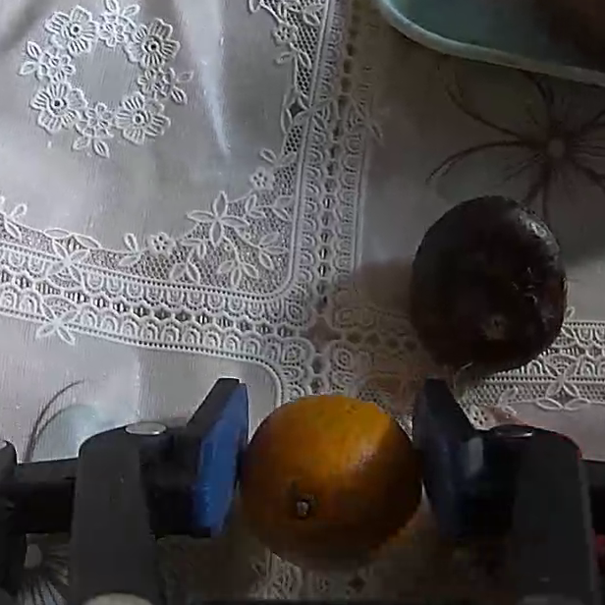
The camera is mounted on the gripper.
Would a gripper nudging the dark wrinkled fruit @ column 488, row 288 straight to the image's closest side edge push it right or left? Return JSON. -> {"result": "right"}
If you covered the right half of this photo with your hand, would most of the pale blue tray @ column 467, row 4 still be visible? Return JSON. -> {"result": "no"}
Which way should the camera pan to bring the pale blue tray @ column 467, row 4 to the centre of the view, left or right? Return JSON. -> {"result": "right"}
